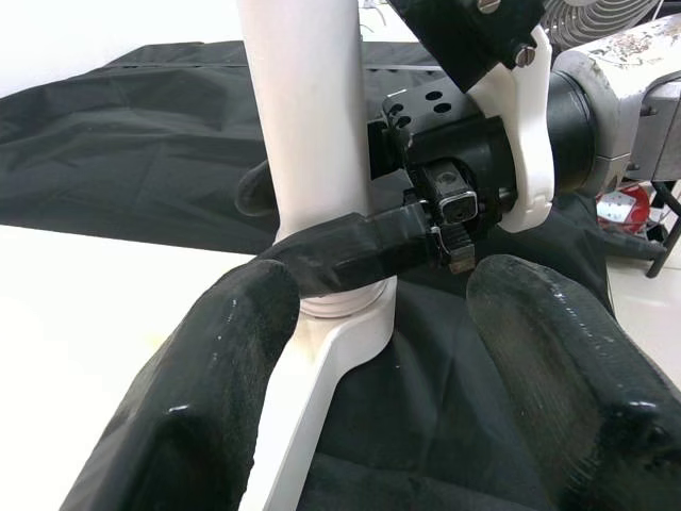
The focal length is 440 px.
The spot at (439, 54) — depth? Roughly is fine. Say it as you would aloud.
Five inches.
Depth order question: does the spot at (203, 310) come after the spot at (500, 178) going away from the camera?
No.
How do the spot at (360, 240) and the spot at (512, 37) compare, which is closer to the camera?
The spot at (512, 37).
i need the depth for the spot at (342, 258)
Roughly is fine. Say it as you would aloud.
Five inches.
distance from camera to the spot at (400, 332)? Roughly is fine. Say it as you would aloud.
Nine inches.
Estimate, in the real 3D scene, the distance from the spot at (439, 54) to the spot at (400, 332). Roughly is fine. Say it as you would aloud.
Six inches.
